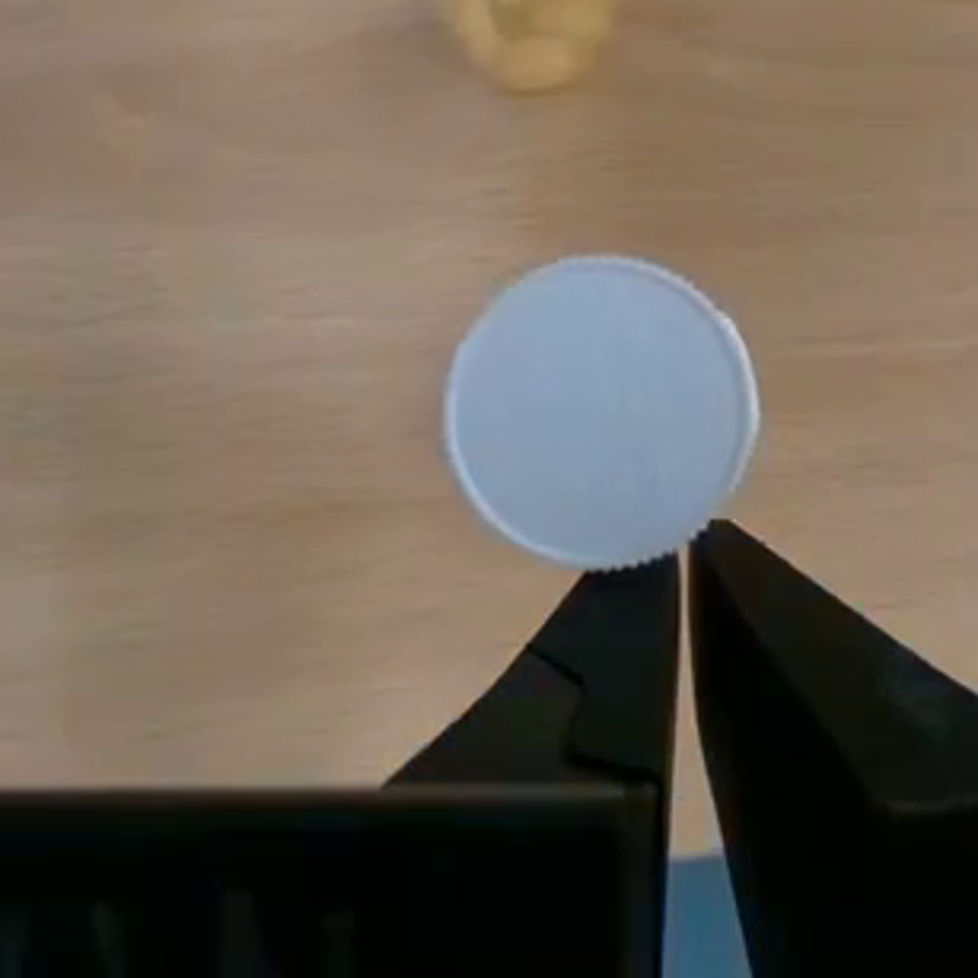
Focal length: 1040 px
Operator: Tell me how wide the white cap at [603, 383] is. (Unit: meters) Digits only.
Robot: 0.026
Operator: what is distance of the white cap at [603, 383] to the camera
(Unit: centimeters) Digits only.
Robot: 8.5
